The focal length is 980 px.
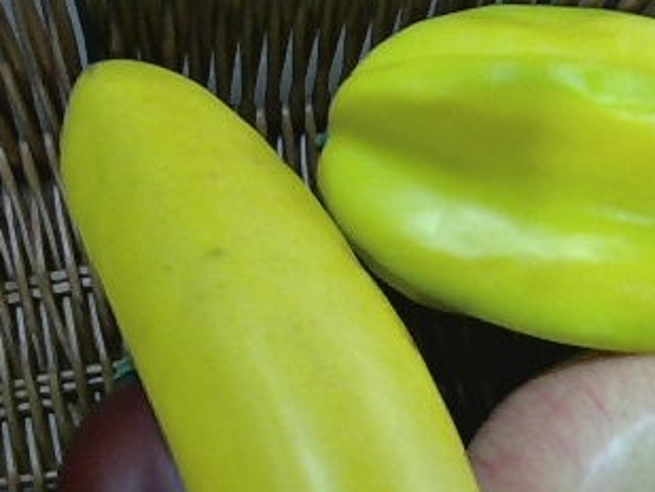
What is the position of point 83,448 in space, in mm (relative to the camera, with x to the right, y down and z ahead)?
(-46, 38, 182)

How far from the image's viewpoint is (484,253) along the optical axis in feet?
0.57

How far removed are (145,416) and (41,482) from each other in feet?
0.18

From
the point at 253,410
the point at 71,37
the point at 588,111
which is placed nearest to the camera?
the point at 253,410

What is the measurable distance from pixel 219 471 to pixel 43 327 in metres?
0.11

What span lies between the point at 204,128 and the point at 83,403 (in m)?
0.09

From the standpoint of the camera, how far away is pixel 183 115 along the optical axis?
0.532ft

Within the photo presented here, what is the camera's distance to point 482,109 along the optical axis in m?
0.17

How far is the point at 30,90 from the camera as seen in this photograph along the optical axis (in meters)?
0.21

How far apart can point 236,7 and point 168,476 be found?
3.82 inches

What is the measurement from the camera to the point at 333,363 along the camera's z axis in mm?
129

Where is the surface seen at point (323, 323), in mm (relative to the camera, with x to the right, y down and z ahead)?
(-1, 11, 132)

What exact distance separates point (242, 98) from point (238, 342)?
101 mm

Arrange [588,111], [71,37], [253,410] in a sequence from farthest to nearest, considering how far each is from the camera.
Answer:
[71,37]
[588,111]
[253,410]

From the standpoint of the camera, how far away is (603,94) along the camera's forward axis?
172mm

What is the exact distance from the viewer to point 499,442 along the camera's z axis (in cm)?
17.6

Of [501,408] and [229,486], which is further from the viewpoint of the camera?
[501,408]

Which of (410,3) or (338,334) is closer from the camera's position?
(338,334)

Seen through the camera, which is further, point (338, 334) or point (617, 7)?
point (617, 7)

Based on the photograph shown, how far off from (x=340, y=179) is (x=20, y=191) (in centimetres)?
8.2

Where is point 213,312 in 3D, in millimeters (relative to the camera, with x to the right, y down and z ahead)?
(-16, 9, 135)

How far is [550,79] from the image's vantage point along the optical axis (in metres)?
0.17

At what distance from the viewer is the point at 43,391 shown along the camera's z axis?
0.721ft
